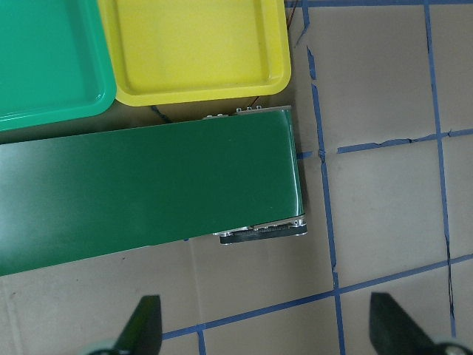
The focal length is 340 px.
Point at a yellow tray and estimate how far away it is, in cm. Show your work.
Location: (179, 51)
Endpoints: (110, 52), (288, 52)
Apparent span = 288 - 110 = 178 px
Physical span ~ 25.1 cm
Depth = focal length * physical span / apparent span = 340 * 25.1 / 178 = 47.9 cm
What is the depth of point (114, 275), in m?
0.49
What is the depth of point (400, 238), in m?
0.62
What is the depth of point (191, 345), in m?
0.53
